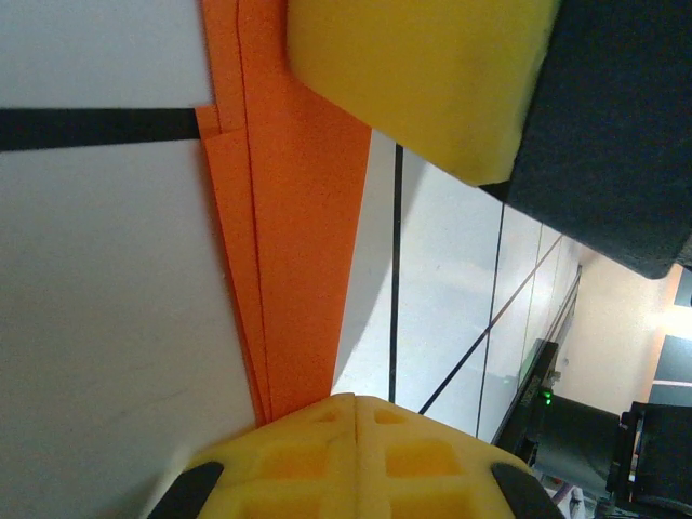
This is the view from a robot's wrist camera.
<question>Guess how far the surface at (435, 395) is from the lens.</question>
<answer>6.3 in</answer>
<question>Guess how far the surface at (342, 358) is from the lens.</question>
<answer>3.9 in</answer>
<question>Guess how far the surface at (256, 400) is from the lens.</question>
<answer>3.1 in</answer>
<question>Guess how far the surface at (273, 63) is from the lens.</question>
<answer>2.5 in</answer>
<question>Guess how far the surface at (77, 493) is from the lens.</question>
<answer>2.1 in</answer>
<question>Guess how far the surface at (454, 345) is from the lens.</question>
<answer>6.7 in</answer>
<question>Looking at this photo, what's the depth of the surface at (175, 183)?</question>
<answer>2.2 in</answer>
